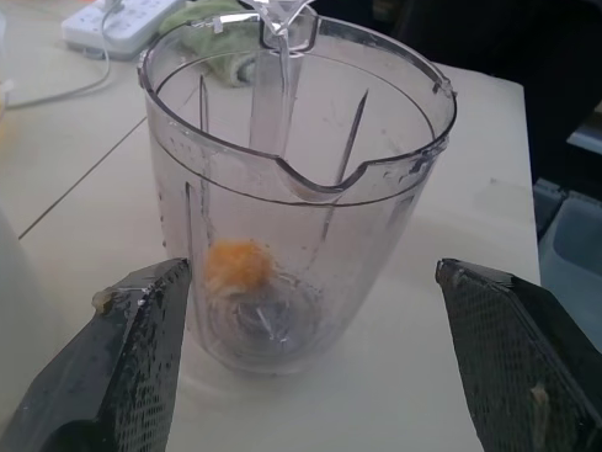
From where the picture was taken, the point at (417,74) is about 21.7 cm away.
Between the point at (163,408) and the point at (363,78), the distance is 19.8 cm.
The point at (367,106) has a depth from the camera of 24.2 cm.
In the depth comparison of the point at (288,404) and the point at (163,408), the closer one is the point at (163,408).
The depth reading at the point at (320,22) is 23.6 cm.
